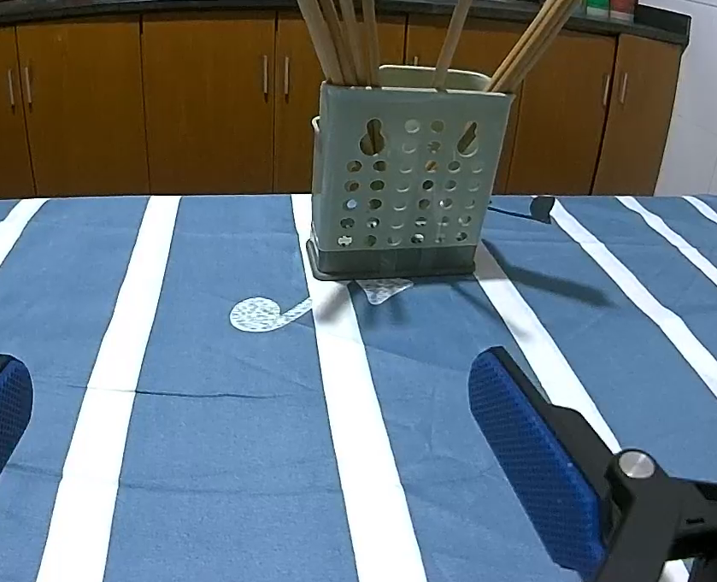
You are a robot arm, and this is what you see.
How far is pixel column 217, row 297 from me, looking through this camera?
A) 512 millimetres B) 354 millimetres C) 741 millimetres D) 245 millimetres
B)

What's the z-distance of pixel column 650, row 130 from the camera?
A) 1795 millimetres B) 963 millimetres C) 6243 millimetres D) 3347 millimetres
A)

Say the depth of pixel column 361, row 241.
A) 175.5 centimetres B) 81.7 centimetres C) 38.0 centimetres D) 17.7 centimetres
C)

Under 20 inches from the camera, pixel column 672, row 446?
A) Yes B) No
A)

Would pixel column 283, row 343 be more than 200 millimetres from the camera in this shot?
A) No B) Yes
B)

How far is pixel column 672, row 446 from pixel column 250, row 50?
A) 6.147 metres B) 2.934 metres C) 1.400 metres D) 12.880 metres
C)

